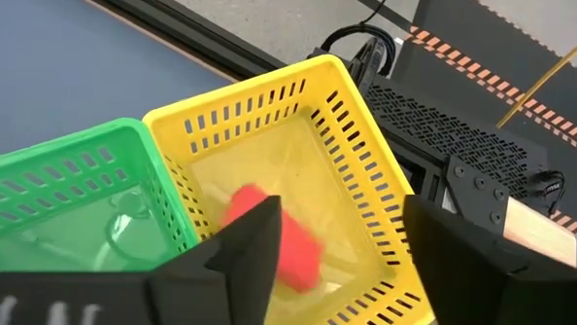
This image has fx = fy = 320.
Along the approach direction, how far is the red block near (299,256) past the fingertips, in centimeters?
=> 5.2cm or so.
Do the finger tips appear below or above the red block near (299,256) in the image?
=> In the image, the finger tips are above the red block near (299,256).
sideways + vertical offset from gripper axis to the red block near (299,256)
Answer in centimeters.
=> Move 1.8cm left and 6.2cm down.
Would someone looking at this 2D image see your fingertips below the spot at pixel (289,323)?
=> No.
